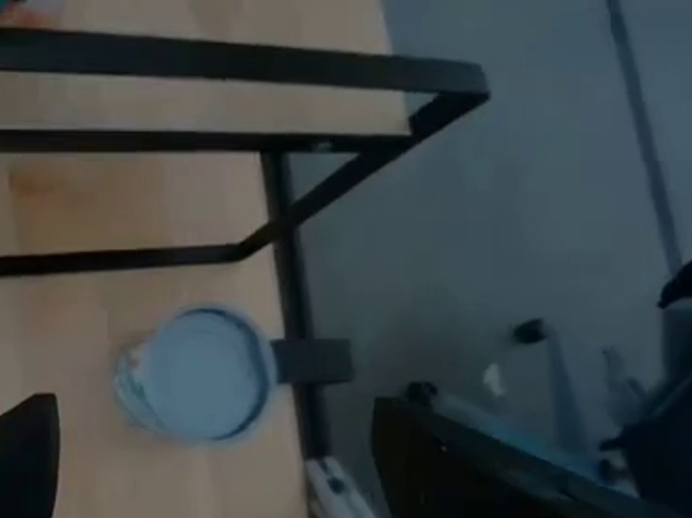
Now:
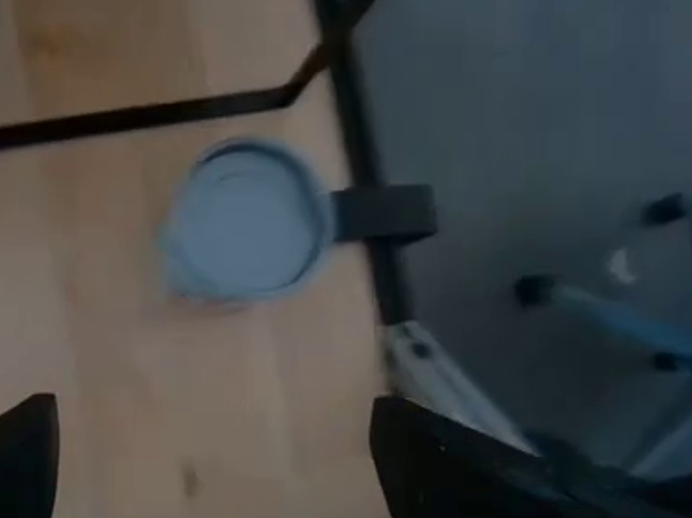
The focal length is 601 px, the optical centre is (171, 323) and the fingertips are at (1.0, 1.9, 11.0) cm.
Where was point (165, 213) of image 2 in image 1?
[127, 350]
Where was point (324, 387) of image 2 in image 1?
[253, 516]
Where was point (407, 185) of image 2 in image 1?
[332, 339]
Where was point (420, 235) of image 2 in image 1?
[340, 381]
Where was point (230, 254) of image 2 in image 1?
[187, 403]
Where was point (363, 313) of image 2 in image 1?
[289, 448]
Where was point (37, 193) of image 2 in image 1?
[10, 320]
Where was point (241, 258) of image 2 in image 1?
[196, 407]
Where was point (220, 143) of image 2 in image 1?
[188, 305]
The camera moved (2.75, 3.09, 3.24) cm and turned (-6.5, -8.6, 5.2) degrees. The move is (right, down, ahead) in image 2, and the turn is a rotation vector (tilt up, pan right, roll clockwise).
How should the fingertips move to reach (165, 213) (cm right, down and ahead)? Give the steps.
Same point in image 1: (127, 350)
Lens distortion: small
Without the rotation = (127, 350) rotated by (6.5, 8.6, -5.2) degrees = (217, 281)
Disparity in y = 281 − 213 = 68 px
Pixels from centre = 281 − 323 = -42 px
Depth = (focal length × move down − pixels from centre × move ahead) / disparity = (601 × 3.09 − (-42) × 3.24) / 68 = (1857.09 − (-136.08)) / 68 = 1993.17 / 68 = 29.3 cm
Right of the camera = (x − centre x) × depth / focal length = (165 − 171) × 29.3 / 601 = -0.3 cm
Down from the camera = (y − centre y) × depth / focal length = (213 − 323) × 29.3 / 601 = -5.4 cm
From the fingertips = (right, down, depth) − fingertips = (-0.3, -5.4, 29.3) − (1.0, 1.9, 11.0) = (-1.3, -7.3, 18.3) cm
Between the fingers? no
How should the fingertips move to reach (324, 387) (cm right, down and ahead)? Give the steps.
Same point in image 1: (253, 516)
Lens distortion: small
Without the rotation = (253, 516) rotated by (6.5, 8.6, -5.2) degrees = (358, 436)
Disparity in y = 436 − 387 = 49 px
Pixels from centre = 436 − 323 = 113 px
Depth = (focal length × move down − pixels from centre × move ahead) / disparity = (601 × 3.09 − 113 × 3.24) / 49 = (1857.09 − 366.12) / 49 = 1490.97 / 49 = 30.4 cm
Right of the camera = (x − centre x) × depth / focal length = (324 − 171) × 30.4 / 601 = 7.7 cm
Down from the camera = (y − centre y) × depth / focal length = (387 − 323) × 30.4 / 601 = 3.2 cm
From the fingertips = (right, down, depth) − fingertips = (7.7, 3.2, 30.4) − (1.0, 1.9, 11.0) = (6.7, 1.3, 19.4) cm
Between the fingers? no
